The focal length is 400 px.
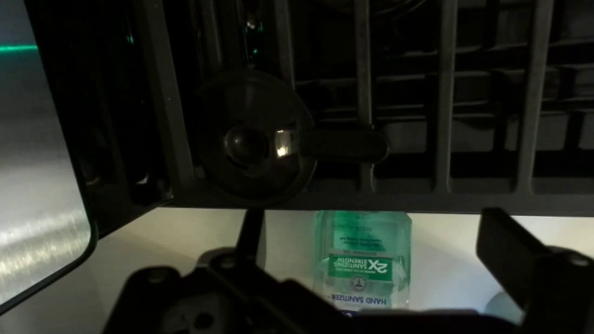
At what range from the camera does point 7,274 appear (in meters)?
0.20

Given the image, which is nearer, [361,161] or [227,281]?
[227,281]

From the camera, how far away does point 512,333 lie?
0.08 meters

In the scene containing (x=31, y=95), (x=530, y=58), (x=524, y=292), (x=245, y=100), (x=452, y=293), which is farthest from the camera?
(x=452, y=293)

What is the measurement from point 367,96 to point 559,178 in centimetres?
13.6

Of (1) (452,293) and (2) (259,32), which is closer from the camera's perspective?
(2) (259,32)

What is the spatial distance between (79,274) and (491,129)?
39.5cm

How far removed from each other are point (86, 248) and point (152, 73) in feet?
0.44

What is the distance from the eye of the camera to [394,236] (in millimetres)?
286

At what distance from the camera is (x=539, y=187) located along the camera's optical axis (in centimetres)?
26.2

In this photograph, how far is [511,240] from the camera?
0.444ft

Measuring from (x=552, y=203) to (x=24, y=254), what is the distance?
31.8cm

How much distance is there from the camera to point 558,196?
25.8 cm

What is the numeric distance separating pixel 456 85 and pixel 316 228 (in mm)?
147

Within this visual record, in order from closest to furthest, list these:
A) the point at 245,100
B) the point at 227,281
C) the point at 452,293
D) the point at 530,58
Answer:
the point at 227,281 < the point at 530,58 < the point at 245,100 < the point at 452,293

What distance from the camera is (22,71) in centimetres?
20.7

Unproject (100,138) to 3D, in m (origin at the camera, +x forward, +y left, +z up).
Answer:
(0.339, 0.168, 0.024)

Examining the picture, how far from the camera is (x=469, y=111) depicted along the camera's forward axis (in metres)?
0.28

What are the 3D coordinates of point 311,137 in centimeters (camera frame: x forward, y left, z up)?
(27.4, -1.0, 2.0)

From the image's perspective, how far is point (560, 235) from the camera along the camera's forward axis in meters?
0.30

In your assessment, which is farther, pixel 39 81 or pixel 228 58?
pixel 228 58

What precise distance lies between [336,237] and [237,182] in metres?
0.09

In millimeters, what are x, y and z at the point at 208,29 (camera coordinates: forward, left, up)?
(286, 63, 98)
